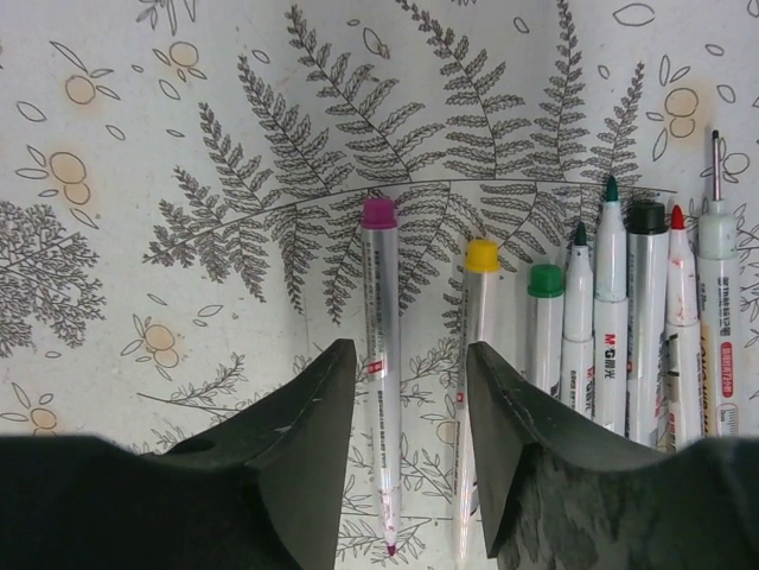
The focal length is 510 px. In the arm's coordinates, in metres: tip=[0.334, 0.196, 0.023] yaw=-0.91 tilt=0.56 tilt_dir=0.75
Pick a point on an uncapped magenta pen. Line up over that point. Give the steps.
Uncapped magenta pen: at (381, 344)
Going straight down, the gripper lands at: (415, 328)
Error right in the image ≈ -0.011 m
Error up in the image ≈ -0.005 m
Image right, in the arm's axes = (cos(yaw), sin(yaw)) = (cos(-0.91), sin(-0.91)) = (0.614, -0.790)
Image up, in the arm's axes = (-sin(yaw), cos(yaw)) = (0.790, 0.614)
Move = error right × image right + error up × image up = -0.011 × (0.614, -0.790) + (-0.005) × (0.790, 0.614) = (-0.011, 0.006) m
Target = tip + move = (0.334, 0.196) + (-0.011, 0.006) = (0.323, 0.202) m
Distance to move = √((-0.011)² + 0.006²) = 0.013 m
Lined up before moving (within 0.02 m)? 0.013 < 0.02, so yes
